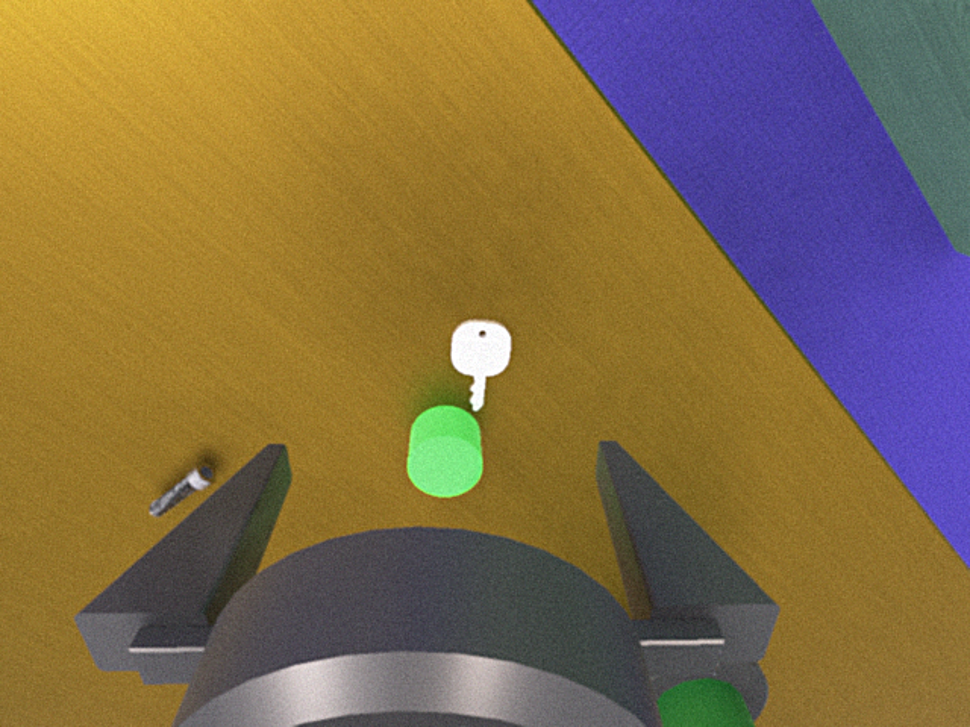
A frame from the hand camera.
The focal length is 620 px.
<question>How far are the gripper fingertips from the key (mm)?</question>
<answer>98mm</answer>
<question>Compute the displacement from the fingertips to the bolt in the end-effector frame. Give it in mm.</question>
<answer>130mm left, 81mm down, 84mm forward</answer>
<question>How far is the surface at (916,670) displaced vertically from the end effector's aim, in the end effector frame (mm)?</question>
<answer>253mm down</answer>
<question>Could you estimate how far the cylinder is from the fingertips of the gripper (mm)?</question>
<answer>90mm</answer>
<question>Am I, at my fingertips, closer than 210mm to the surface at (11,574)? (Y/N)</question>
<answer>N</answer>
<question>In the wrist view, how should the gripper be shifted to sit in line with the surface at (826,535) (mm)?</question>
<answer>203mm right, 134mm down</answer>
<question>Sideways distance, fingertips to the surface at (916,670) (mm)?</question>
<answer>293mm right</answer>
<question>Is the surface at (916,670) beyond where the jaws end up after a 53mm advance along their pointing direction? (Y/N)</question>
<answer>Y</answer>
